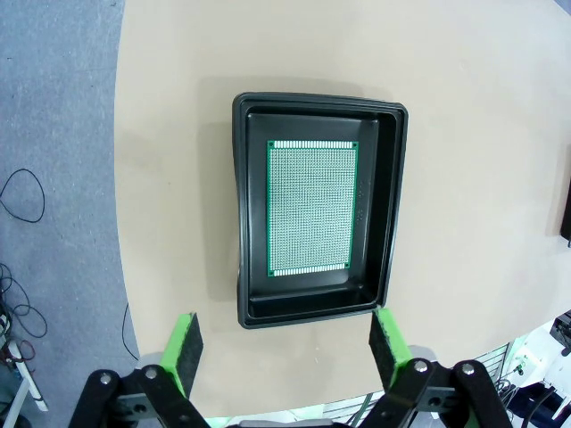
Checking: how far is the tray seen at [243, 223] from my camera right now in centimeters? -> 23.2
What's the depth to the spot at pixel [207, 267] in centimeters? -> 26.8
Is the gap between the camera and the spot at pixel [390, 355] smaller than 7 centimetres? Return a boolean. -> false
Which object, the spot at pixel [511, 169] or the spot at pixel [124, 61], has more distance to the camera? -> spot at pixel [511, 169]
